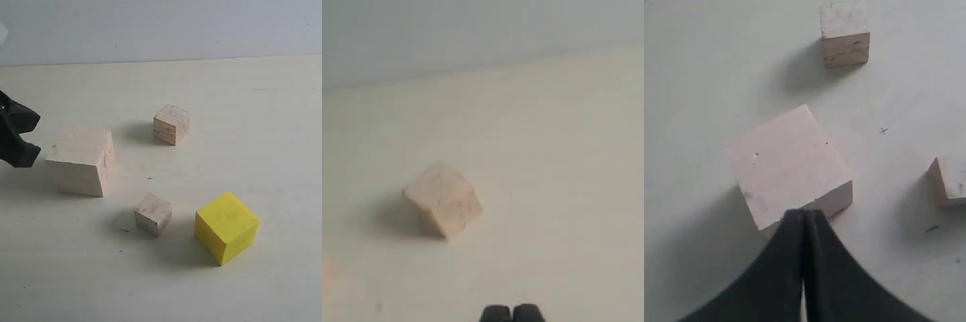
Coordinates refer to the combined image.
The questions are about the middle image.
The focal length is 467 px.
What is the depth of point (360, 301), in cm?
43.8
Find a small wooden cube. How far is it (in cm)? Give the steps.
Location: (442, 197)
Endpoints: (421, 174), (463, 229)
Span in pixels = √((463 − 421)² + (229 − 174)²) = 69 px
Physical span ≈ 6.8 cm
Distance from the camera = focal length × physical span / span in pixels = 467 × 6.8 / 69 = 46.0 cm
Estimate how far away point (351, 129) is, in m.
0.635
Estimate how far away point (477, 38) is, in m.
0.613
